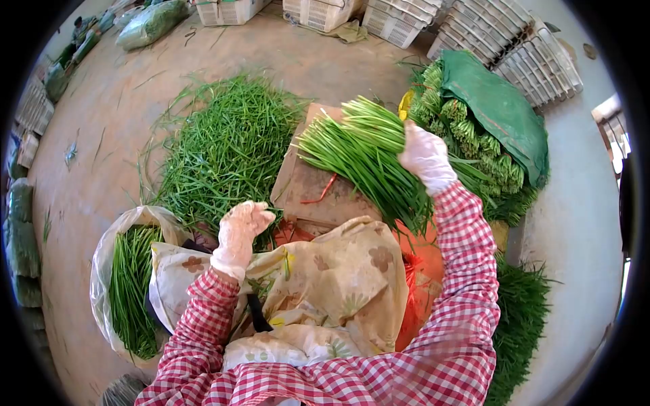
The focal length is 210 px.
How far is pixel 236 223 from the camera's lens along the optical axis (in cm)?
31.9

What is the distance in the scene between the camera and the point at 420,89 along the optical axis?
0.93 metres

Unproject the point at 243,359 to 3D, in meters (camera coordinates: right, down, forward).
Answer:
(-0.106, 0.217, 0.218)

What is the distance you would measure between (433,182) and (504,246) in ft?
4.13

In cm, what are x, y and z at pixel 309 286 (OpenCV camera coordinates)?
(-2.2, 18.5, 45.0)

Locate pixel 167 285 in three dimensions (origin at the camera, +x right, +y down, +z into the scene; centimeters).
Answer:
(-30.8, 16.4, 31.5)

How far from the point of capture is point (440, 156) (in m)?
0.29

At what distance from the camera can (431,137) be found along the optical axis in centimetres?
30.0

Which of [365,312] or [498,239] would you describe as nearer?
[365,312]

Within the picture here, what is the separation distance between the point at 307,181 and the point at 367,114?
0.27 m

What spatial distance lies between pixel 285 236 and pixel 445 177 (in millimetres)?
616

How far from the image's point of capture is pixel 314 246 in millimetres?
441

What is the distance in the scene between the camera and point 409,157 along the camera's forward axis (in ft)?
1.06

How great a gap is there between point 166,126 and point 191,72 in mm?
388

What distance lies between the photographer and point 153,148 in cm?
77.1

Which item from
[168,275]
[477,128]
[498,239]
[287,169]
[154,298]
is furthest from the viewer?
[498,239]

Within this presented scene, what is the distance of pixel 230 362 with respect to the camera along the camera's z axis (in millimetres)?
216

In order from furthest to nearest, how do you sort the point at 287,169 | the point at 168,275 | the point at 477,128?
the point at 477,128 > the point at 287,169 > the point at 168,275

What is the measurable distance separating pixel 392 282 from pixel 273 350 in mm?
238

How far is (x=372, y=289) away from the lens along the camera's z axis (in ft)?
1.06

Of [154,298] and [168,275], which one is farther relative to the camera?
[168,275]

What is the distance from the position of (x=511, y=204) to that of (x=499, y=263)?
416 mm
